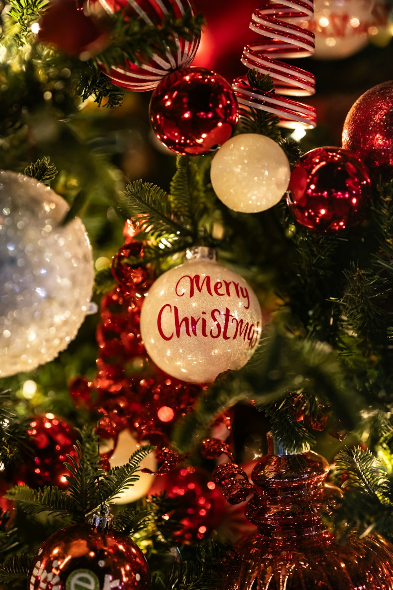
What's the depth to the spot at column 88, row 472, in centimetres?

About 50.8 cm

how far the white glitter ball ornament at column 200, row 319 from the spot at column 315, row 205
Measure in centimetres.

About 10.4 cm

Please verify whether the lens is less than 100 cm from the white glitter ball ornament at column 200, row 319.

Yes

